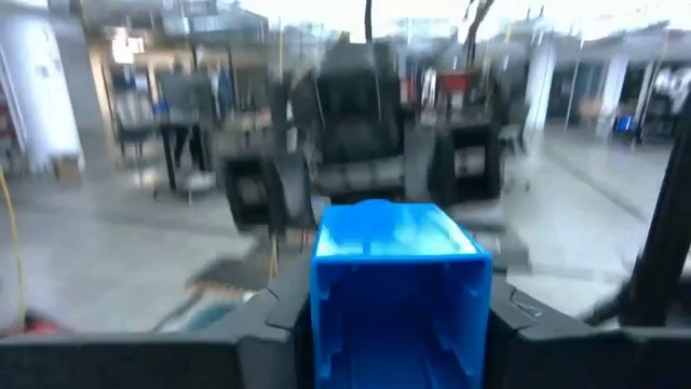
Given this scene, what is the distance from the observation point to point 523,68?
4.979 meters

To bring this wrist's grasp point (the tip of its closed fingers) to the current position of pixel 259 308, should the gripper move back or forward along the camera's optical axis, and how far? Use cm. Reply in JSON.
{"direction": "back", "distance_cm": 4.3}

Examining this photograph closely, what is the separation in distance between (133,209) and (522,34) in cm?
546.3

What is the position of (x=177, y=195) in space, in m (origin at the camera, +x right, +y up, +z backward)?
(-2.219, 0.035, -4.514)

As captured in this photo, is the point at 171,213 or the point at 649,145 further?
the point at 649,145

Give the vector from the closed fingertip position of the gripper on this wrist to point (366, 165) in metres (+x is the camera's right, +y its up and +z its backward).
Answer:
(0.002, 0.041, -0.127)

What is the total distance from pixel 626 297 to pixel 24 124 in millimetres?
6292

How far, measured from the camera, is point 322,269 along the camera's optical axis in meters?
0.065

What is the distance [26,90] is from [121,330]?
170.36 inches

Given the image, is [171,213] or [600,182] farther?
[600,182]

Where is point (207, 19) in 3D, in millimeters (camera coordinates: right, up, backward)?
(-1942, 2449, -4780)

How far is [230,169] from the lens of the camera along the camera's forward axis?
0.819 feet

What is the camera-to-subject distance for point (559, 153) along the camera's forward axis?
5576mm

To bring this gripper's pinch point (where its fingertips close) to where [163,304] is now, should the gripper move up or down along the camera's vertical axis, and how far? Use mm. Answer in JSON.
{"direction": "down", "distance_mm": 681}

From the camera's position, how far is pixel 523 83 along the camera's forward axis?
506.9cm

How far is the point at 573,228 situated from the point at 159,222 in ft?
13.682

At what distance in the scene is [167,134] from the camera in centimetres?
427.4

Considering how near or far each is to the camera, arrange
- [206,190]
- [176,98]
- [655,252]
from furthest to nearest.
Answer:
[206,190]
[176,98]
[655,252]

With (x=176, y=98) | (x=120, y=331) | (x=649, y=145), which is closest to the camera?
(x=120, y=331)

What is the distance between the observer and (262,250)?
3.053 m

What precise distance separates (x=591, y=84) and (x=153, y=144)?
22.578ft

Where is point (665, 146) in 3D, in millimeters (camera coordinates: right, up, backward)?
(5100, 826, -5565)

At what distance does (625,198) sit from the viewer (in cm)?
417.1

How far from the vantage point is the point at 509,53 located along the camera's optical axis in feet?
15.777

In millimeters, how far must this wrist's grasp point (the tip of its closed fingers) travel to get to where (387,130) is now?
141

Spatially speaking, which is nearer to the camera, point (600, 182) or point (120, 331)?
point (120, 331)

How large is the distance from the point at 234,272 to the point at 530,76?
16.357 feet
